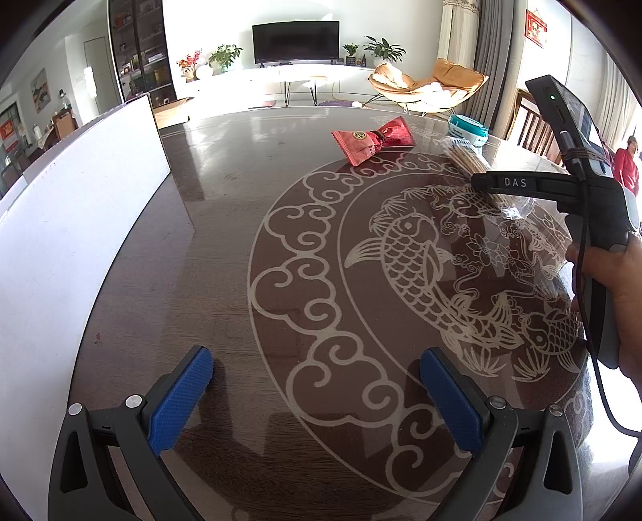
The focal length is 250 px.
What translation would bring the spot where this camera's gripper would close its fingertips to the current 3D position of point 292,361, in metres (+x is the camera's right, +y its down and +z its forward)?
(-0.010, 0.005, -0.017)

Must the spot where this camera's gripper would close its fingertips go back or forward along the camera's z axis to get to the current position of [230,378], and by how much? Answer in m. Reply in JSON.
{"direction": "back", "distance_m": 0.023}

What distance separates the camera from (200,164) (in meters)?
0.234

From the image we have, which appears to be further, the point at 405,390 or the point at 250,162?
the point at 250,162

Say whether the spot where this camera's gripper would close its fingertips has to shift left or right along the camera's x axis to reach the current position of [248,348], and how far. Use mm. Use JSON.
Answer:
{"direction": "left", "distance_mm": 33}

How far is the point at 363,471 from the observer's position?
0.268 feet

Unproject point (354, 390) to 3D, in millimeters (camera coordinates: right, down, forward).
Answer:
(18, 52, 105)

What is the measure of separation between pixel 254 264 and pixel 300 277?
31mm

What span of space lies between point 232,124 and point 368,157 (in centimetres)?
24.0

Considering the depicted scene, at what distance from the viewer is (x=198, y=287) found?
138mm

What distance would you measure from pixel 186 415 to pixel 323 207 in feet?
0.524

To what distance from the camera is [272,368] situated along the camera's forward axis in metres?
0.111

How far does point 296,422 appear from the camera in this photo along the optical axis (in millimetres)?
96

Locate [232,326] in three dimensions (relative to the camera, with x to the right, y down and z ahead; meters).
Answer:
(-0.043, 0.026, 0.124)

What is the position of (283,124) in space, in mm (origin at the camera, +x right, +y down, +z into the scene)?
(-44, -217, 299)

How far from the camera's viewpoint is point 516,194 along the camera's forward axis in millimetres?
132

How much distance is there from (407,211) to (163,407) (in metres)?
0.195

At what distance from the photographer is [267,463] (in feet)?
0.276

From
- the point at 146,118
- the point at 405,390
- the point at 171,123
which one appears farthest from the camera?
the point at 171,123

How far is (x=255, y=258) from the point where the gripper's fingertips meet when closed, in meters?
0.063

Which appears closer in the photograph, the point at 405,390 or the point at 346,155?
the point at 405,390

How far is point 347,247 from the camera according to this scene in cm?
15.6

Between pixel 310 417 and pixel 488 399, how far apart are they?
74 mm

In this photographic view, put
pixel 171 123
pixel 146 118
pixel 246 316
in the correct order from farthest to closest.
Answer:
pixel 171 123, pixel 146 118, pixel 246 316

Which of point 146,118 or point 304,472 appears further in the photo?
point 146,118

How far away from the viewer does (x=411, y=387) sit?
104mm

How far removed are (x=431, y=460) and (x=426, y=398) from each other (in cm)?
3.2
